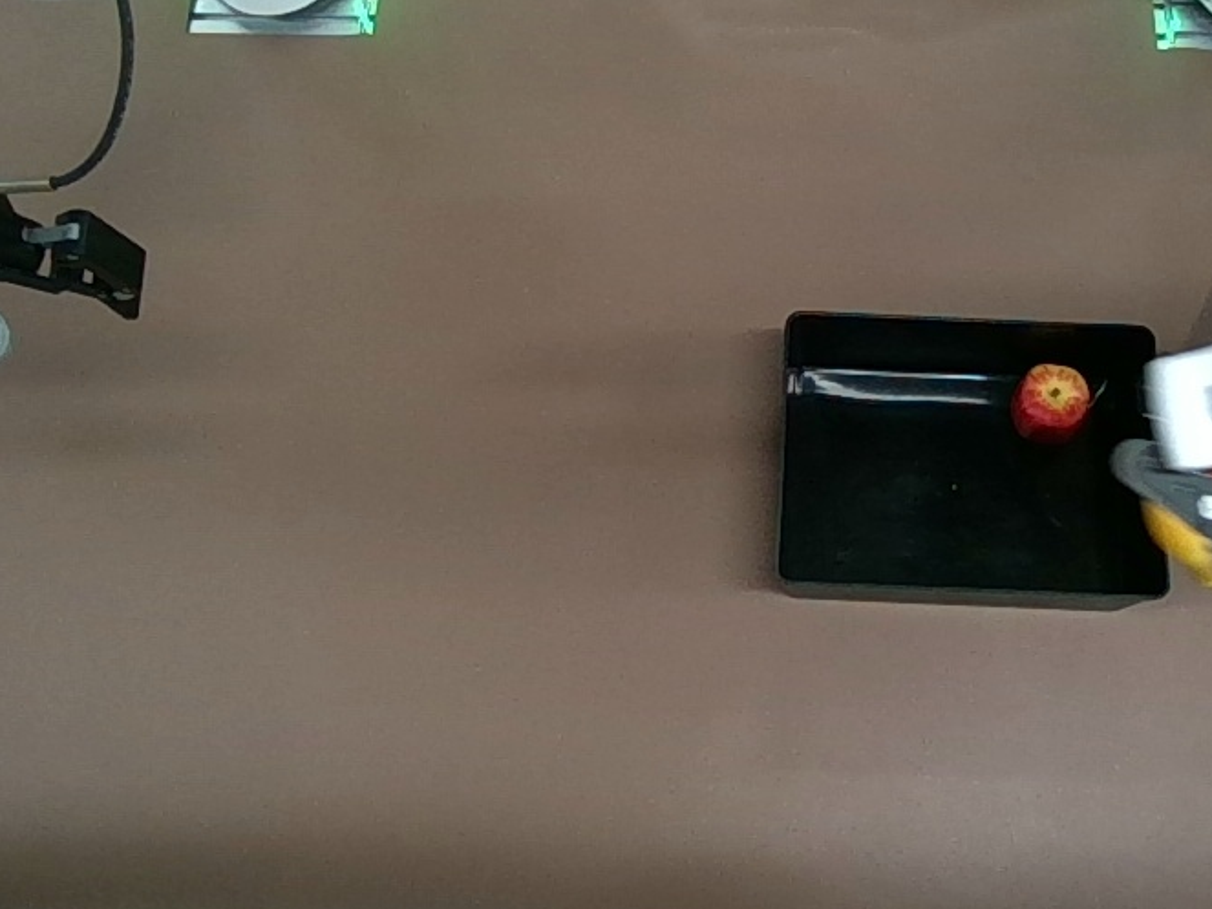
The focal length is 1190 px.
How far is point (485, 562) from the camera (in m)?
1.075
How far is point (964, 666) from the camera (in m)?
1.043
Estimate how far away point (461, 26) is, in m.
1.260
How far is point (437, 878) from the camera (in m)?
0.986
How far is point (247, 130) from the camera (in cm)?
122.3
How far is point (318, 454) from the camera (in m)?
1.106
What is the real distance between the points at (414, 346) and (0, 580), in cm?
41.7
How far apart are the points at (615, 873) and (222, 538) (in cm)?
46.6
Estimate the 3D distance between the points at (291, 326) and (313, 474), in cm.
15.4
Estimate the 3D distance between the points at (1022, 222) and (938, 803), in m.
0.565
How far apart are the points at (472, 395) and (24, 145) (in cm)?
55.0
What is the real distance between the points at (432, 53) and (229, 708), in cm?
68.4
